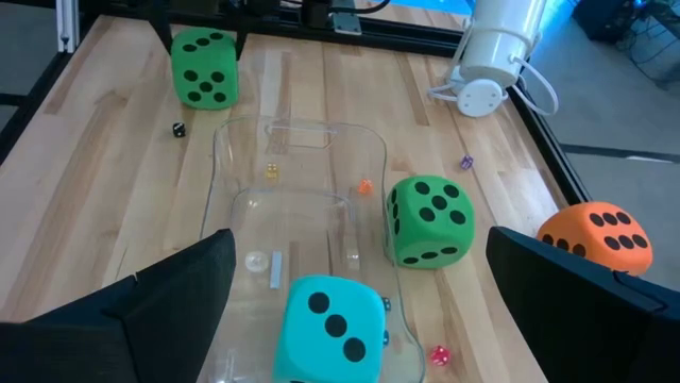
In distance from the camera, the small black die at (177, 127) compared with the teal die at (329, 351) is farther.
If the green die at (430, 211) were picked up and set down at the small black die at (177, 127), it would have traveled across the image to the left.
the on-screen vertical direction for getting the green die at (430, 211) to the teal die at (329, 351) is down
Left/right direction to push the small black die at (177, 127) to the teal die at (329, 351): right.
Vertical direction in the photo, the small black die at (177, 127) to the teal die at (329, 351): down.
